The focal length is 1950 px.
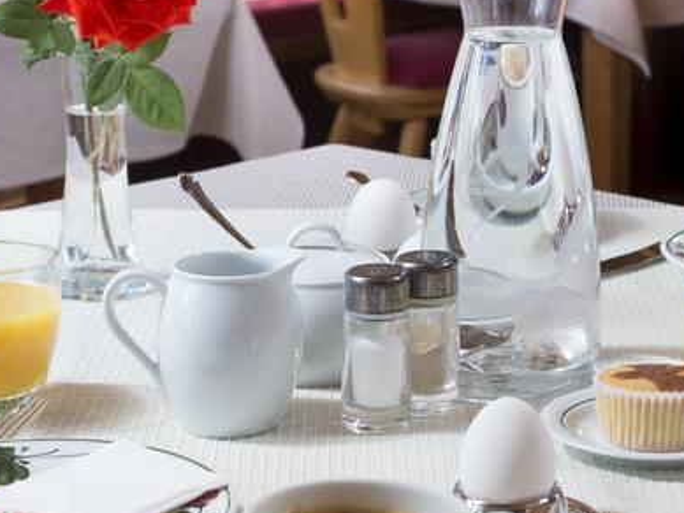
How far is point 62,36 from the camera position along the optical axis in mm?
1304

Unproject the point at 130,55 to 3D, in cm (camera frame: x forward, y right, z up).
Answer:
(129, -14, 13)

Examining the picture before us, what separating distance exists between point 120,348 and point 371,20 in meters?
2.77

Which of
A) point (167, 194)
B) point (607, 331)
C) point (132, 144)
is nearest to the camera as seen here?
point (607, 331)

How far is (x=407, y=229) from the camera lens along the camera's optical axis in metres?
1.35

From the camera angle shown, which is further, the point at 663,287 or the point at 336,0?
the point at 336,0

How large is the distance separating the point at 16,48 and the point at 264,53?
49 cm

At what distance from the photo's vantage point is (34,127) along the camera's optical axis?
2.59 meters

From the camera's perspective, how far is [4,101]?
101 inches

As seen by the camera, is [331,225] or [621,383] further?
[331,225]

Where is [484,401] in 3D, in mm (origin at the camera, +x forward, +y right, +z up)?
(1116, 82, -83)

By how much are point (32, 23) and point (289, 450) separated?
1.30ft

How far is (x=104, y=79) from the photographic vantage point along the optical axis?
1292mm

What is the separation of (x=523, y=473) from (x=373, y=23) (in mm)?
3090

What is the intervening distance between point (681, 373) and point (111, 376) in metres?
0.35

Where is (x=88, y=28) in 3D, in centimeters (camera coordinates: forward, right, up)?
(124, -16, 14)

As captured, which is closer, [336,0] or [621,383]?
[621,383]

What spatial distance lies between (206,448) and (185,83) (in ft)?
6.10

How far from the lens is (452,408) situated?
1107 millimetres

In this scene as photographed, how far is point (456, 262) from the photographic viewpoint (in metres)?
1.11

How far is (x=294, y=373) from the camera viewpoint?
109 centimetres

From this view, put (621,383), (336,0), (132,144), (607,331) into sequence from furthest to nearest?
(336,0) → (132,144) → (607,331) → (621,383)

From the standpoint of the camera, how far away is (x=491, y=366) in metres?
1.15
